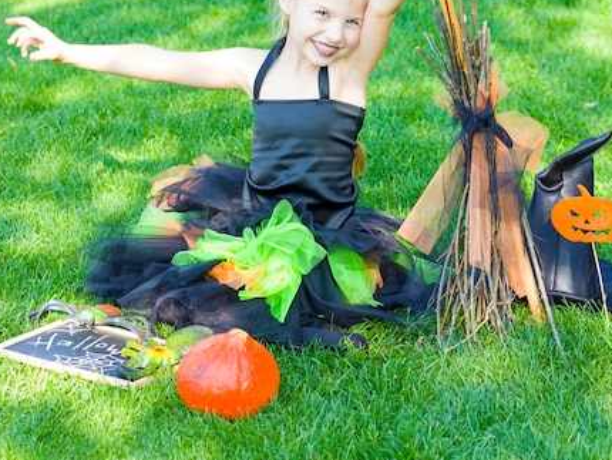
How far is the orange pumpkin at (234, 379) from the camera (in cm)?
268.9
